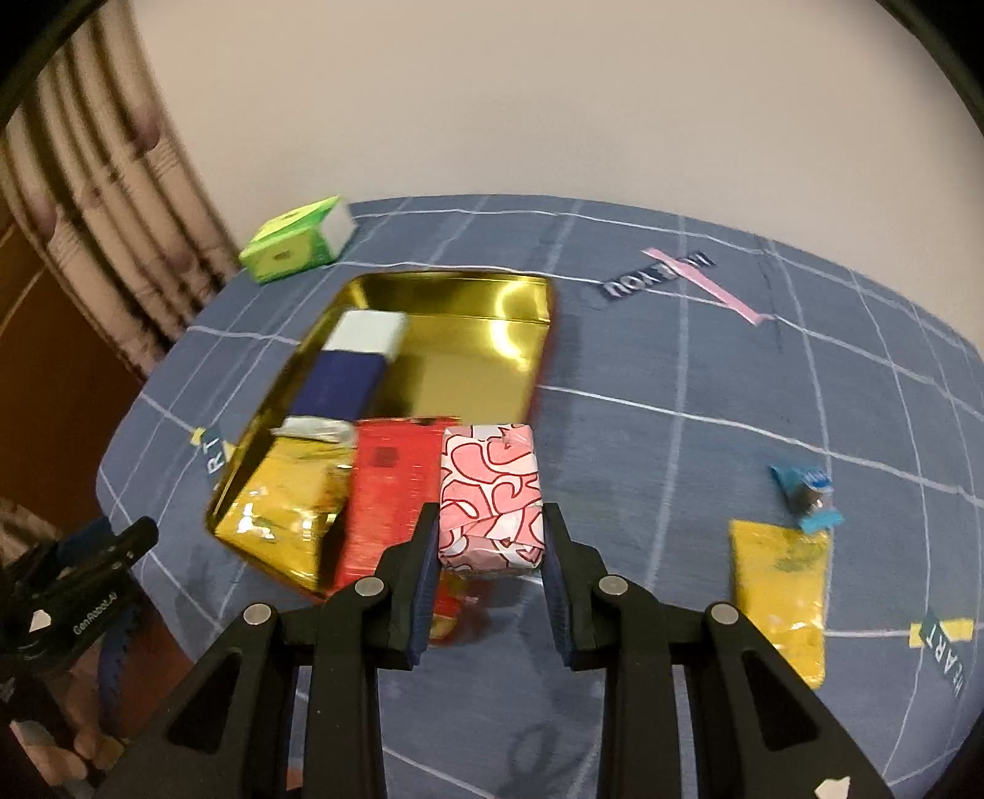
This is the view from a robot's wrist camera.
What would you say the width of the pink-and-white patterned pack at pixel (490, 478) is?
0.030 m
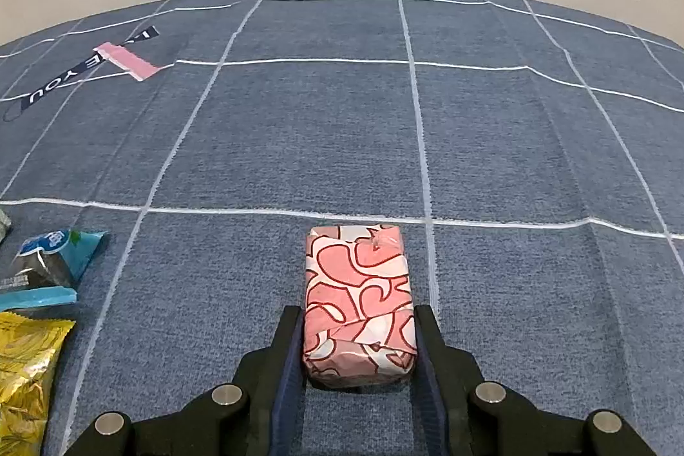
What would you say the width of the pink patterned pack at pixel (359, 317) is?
0.030 m
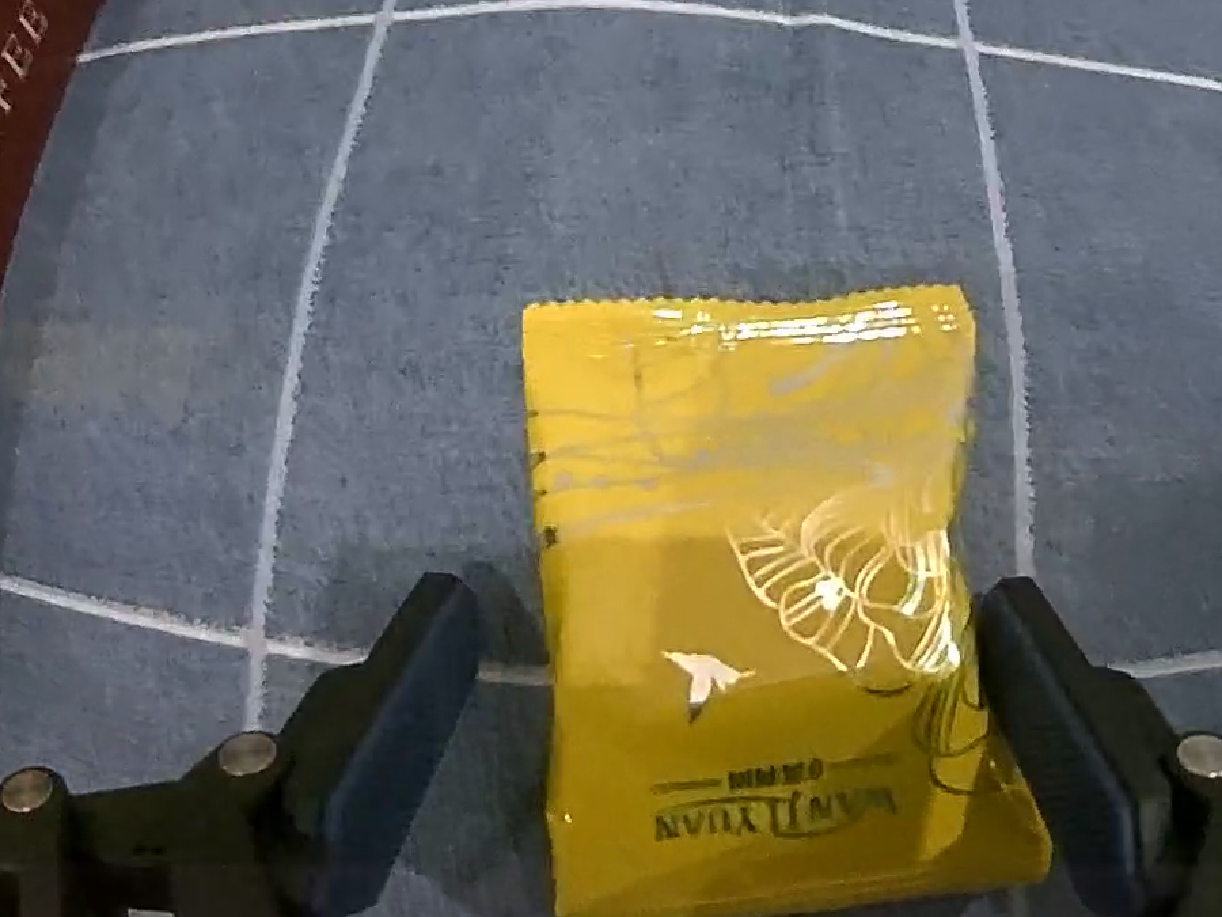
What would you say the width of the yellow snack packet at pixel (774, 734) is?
0.058 m
